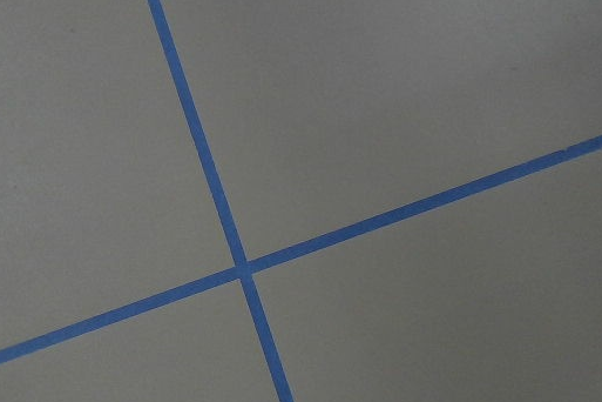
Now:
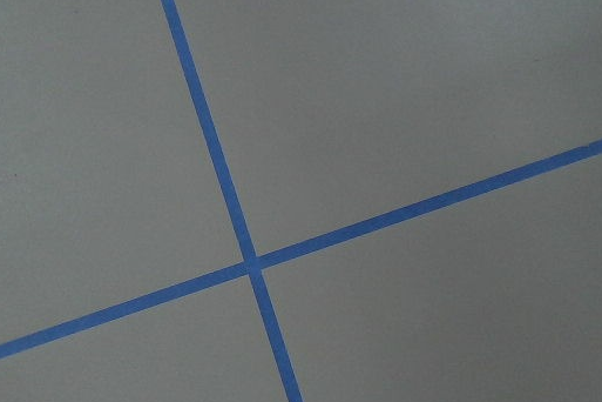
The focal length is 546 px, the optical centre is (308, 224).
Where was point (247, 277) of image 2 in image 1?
[238, 282]
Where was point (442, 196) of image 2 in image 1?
[426, 200]
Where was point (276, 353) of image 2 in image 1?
[267, 354]
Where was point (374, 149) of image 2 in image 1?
[360, 156]
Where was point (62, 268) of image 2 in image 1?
[60, 275]
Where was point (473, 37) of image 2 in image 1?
[453, 46]
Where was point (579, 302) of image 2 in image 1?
[560, 301]
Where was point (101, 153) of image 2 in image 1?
[97, 164]
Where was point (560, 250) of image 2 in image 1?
[540, 251]
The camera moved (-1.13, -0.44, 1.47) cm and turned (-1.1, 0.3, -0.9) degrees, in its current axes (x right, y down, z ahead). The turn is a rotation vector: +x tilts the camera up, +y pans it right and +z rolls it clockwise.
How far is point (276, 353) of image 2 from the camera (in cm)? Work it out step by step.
In image 1: (267, 354)
Lens distortion: small
With the camera's turn undone = (267, 354) rotated by (1.1, -0.3, 0.9) degrees = (262, 342)
Disparity in x = 262 - 276 = -14 px
Pixels from centre = 262 - 308 = -46 px
Depth = (focal length * move right - pixels from centre * move ahead) / disparity = (546 * (-1.13) - (-46) * 1.47) / (-14) = (-616.98 - (-67.62)) / (-14) = -549.36 / (-14) = 39.2 cm
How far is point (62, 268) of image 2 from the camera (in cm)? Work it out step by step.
In image 1: (60, 275)
Lens distortion: small
With the camera's turn undone = (60, 275) rotated by (1.1, -0.3, 0.9) degrees = (56, 261)
Disparity in y = 261 - 268 = -7 px, too small to triangulate
Estimated depth ~ 41.7 cm
